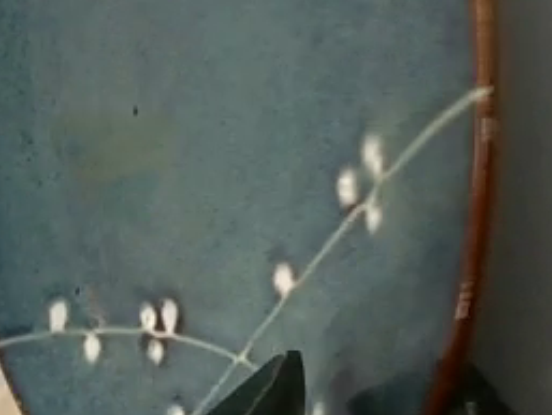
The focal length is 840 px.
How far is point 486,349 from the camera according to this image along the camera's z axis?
0.135 meters

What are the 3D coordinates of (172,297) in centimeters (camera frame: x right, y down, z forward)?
(-2.3, 2.1, 19.6)

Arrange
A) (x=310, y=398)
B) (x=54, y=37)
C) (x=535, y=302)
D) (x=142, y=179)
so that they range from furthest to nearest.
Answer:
(x=54, y=37) > (x=142, y=179) > (x=310, y=398) > (x=535, y=302)

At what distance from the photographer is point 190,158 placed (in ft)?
0.615

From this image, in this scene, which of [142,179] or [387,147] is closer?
[387,147]

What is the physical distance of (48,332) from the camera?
233mm

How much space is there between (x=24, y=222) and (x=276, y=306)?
0.329ft

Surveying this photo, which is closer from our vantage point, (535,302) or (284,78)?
(535,302)

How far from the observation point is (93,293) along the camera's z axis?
0.724ft

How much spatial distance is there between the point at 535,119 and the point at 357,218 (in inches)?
1.45

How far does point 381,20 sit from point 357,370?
59 mm

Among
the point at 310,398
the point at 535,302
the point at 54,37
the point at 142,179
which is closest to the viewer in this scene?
the point at 535,302

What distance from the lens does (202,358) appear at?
187 mm

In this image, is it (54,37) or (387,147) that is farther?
(54,37)

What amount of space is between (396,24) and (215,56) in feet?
0.170

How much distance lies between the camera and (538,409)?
0.418 feet

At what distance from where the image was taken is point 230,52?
0.172 metres

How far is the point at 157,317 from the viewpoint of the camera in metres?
0.201

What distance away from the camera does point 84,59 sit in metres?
0.215

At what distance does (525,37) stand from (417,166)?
25mm

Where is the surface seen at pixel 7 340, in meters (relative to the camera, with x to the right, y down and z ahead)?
(-0.073, 0.037, 0.244)

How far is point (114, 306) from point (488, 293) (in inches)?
4.31

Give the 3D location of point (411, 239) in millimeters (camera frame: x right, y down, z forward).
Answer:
(22, 5, 135)
